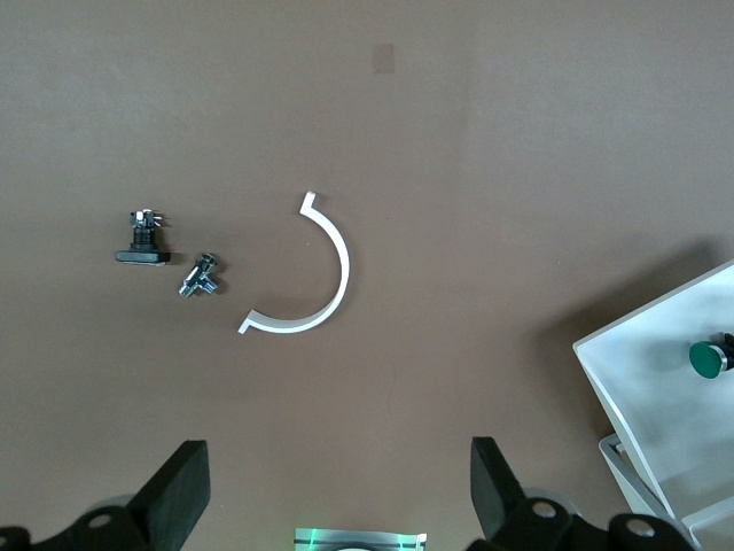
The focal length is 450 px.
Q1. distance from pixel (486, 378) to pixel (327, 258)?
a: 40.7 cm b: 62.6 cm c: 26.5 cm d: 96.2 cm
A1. c

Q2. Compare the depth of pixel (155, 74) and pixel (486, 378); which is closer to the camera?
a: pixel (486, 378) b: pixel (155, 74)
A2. b

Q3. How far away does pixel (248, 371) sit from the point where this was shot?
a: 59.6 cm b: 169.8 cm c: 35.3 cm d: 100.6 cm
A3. a

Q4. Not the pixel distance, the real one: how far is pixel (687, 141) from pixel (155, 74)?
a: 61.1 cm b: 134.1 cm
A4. a

